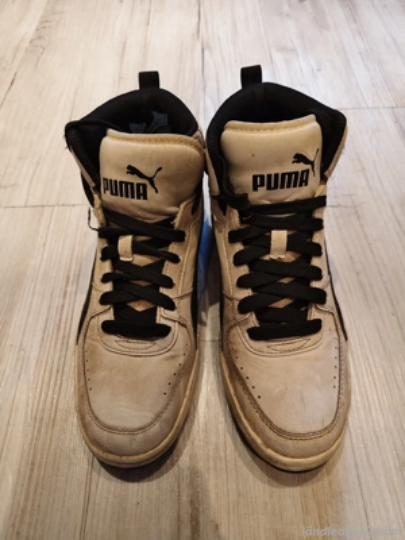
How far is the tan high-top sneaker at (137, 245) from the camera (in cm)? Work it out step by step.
Opposite edges: (139, 73), (154, 459)
True span parallel to the image plane ≈ 32.7 cm
Apparent span = √((154 − 139)² + (459 − 73)²) = 386 px
Focal length ≈ 370 px
Depth = focal length × true span ÷ apparent span = 370 × 32.7 ÷ 386 = 31.3 cm
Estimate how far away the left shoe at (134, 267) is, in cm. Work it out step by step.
Opposite edges: (139, 73), (154, 459)
True span parallel to the image plane ≈ 32.7 cm
Apparent span = √((154 − 139)² + (459 − 73)²) = 386 px
Depth = focal length × true span ÷ apparent span = 370 × 32.7 ÷ 386 = 31.3 cm
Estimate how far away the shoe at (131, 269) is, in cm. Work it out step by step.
Opposite edges: (141, 72), (158, 458)
True span parallel to the image plane ≈ 32.7 cm
Apparent span = √((158 − 141)² + (458 − 72)²) = 386 px
Depth = focal length × true span ÷ apparent span = 370 × 32.7 ÷ 386 = 31.3 cm
